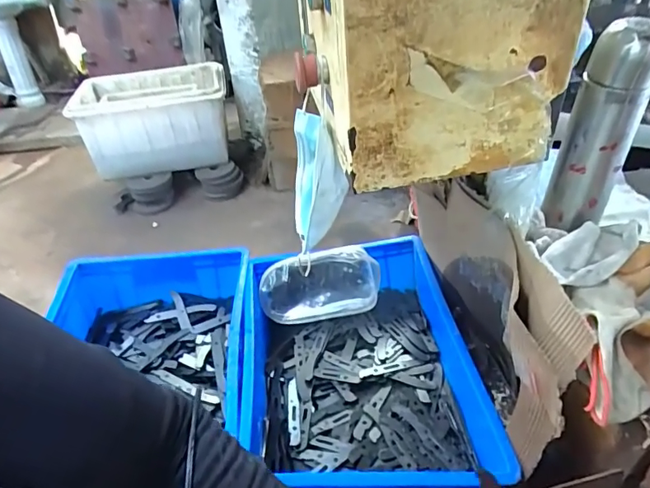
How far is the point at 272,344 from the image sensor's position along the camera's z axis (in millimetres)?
770

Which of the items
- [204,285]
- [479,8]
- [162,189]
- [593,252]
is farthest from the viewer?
[162,189]

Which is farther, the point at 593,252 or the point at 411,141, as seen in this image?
the point at 593,252

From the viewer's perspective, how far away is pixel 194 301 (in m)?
0.83

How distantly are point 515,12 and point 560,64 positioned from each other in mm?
64

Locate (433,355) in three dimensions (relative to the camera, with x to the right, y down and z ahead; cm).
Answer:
(16.2, 16.6, 70.4)

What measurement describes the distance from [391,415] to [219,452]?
1.258 ft

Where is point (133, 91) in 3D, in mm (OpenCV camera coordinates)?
(-905, -720, 2239)

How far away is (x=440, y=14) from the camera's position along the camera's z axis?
36.6 cm

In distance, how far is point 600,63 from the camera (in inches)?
18.69

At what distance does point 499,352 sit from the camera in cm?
65.6

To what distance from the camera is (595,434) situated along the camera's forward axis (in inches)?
17.92

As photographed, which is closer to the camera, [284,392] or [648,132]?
[284,392]

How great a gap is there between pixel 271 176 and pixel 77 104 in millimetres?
884

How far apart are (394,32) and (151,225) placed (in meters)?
1.91

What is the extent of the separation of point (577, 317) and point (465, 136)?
18.7 cm

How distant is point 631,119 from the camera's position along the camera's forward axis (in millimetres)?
486

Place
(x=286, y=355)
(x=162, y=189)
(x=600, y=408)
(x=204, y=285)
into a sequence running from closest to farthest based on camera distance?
(x=600, y=408) < (x=286, y=355) < (x=204, y=285) < (x=162, y=189)

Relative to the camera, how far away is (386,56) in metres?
0.37

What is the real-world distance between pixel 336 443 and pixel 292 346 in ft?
0.59

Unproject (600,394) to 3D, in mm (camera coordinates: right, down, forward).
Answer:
(234, 128, 401)

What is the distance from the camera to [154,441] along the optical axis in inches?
10.46

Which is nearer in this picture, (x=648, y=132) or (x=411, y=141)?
(x=411, y=141)
